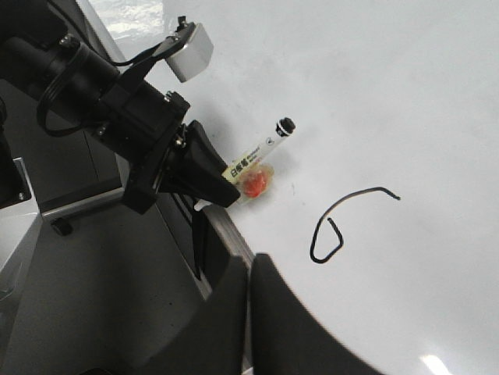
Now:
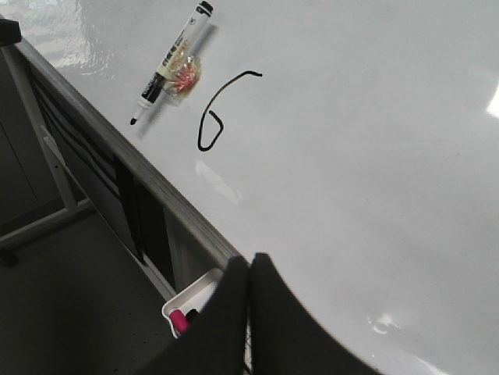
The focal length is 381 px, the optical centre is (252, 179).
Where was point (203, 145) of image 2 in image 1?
[316, 256]
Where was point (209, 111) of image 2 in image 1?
[328, 218]
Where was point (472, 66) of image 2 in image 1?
out of view
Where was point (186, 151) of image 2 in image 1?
[297, 255]
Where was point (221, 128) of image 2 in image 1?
[340, 243]
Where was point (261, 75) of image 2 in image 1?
[399, 198]
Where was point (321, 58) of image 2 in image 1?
[481, 205]
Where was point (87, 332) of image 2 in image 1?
[129, 314]
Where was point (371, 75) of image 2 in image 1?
out of view
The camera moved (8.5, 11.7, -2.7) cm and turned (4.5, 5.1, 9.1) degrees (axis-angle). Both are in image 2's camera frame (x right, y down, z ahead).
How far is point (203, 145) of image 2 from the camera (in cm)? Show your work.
Match in image 1: (316, 256)
Lens distortion: small
With the camera's turn undone = (316, 256) rotated by (-4.5, -5.1, -9.1) degrees = (296, 278)
Disparity in y = 278 - 145 = 133 px
Pixels from centre = 278 - 179 = 99 px
Depth = (focal length * move down - pixels from centre * move ahead) / disparity = (381 * 11.7 - 99 * (-2.7)) / 133 = (4457.7 - (-267.3)) / 133 = 4725 / 133 = 35.5 cm
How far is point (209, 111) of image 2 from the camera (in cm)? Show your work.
Match in image 1: (328, 218)
Lens distortion: small
With the camera's turn undone = (328, 218) rotated by (-4.5, -5.1, -9.1) degrees = (301, 238)
Disparity in y = 238 - 111 = 127 px
Pixels from centre = 238 - 179 = 59 px
Depth = (focal length * move down - pixels from centre * move ahead) / disparity = (381 * 11.7 - 59 * (-2.7)) / 127 = (4457.7 - (-159.3)) / 127 = 4617 / 127 = 36.4 cm
